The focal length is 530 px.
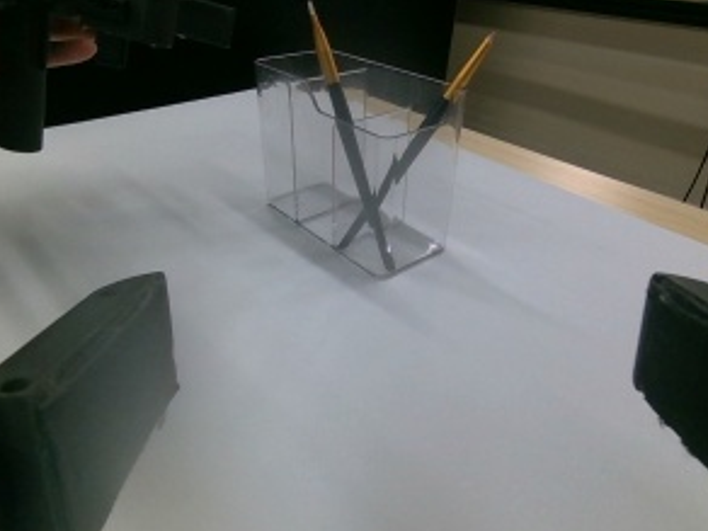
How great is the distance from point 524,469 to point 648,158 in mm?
1431

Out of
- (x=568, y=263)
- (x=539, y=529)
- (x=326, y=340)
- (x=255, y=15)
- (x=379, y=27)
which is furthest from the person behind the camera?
(x=379, y=27)

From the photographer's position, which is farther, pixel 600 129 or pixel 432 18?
pixel 600 129

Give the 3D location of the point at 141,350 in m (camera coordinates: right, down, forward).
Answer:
(-0.031, 0.013, 0.078)

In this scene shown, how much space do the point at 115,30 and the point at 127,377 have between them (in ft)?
0.685

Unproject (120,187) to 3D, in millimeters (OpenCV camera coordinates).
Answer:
(-179, -59, 402)

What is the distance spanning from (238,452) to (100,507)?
14.5 cm

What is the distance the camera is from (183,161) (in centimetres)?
44.8

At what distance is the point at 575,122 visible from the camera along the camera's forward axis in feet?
4.866

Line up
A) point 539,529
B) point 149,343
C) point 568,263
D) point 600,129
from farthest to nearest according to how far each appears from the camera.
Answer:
point 600,129 > point 568,263 > point 539,529 > point 149,343

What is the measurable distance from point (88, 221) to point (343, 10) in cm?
84.1

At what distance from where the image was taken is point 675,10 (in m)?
1.188

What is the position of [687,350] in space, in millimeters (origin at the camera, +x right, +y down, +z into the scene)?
(49, 13, 77)

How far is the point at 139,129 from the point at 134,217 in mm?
186

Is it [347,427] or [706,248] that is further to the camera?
[706,248]

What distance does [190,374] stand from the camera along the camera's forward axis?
9.53 inches

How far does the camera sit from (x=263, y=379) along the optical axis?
0.786 feet

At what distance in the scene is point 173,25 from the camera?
0.233 metres

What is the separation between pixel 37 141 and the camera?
1.029 ft

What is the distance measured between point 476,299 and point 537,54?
141.8cm

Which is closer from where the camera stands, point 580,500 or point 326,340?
point 580,500

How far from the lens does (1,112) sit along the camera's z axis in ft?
0.982

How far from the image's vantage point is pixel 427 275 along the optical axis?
1.020ft
